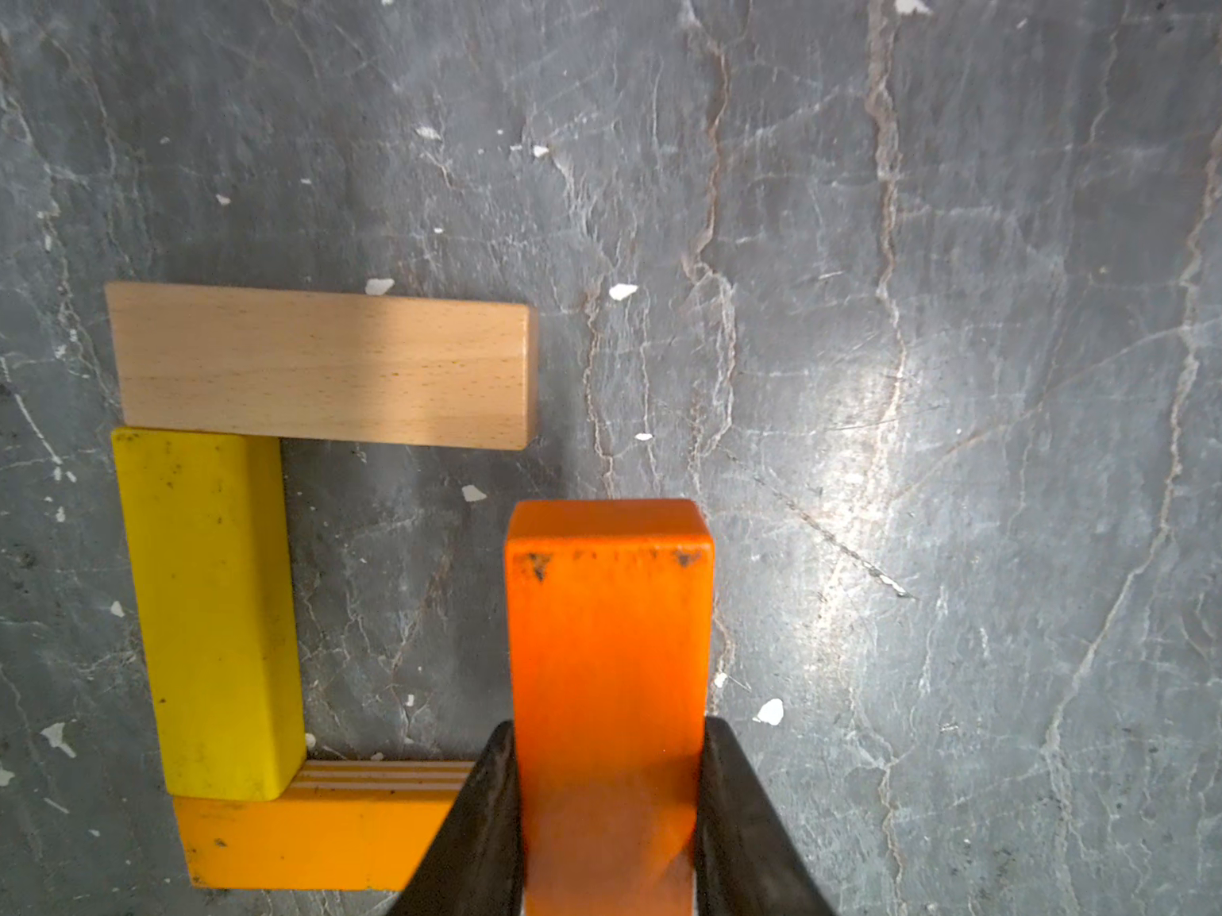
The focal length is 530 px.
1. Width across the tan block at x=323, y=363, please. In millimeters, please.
Approximately 29 millimeters
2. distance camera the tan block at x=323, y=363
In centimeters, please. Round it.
Approximately 11 centimeters
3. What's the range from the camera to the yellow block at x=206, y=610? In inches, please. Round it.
Approximately 5 inches
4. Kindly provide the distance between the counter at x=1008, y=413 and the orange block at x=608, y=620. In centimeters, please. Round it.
Approximately 11 centimeters
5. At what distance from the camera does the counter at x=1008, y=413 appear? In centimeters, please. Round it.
Approximately 13 centimeters
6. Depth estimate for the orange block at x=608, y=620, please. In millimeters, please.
Approximately 73 millimeters
